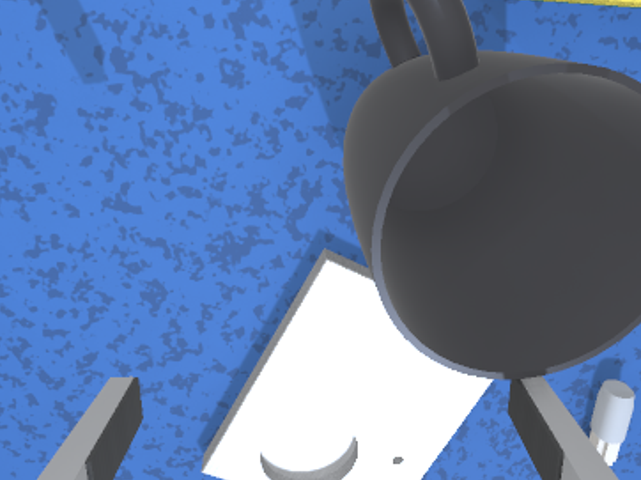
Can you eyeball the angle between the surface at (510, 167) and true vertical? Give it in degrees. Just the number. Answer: 10
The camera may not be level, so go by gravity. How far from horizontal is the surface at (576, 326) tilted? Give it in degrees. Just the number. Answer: 90
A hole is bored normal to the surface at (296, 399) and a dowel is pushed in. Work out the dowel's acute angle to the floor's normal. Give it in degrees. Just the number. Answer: 0
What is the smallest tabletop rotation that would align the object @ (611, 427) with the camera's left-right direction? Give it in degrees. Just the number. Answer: 88
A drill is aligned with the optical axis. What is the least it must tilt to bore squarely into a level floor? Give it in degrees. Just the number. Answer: 25
